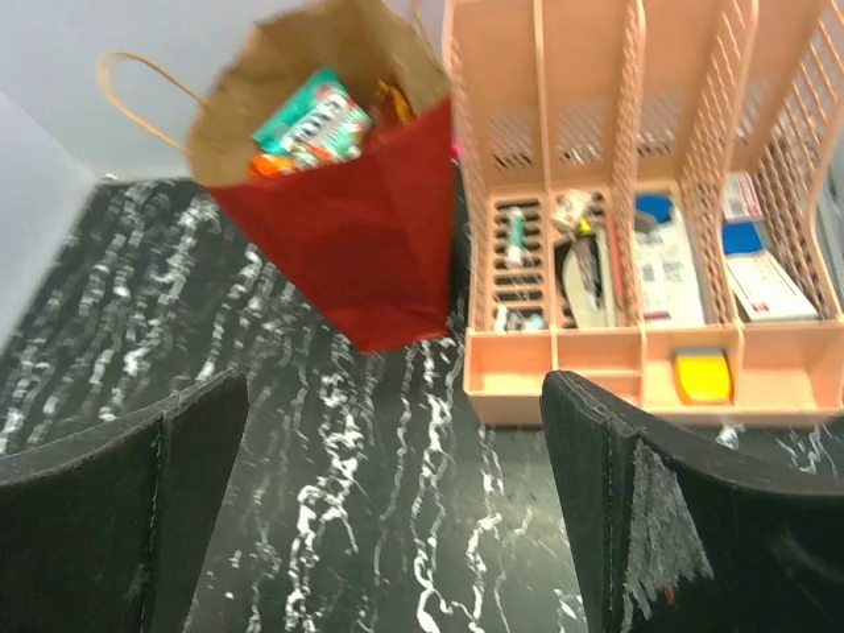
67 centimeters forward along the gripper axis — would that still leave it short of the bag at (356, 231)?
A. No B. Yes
A

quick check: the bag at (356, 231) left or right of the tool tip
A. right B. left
B

